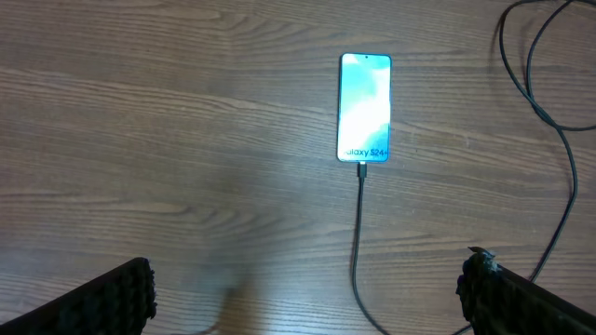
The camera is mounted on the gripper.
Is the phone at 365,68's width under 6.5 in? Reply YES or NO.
YES

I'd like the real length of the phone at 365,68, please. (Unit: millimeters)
156 mm

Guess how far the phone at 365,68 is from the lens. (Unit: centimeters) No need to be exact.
44 cm

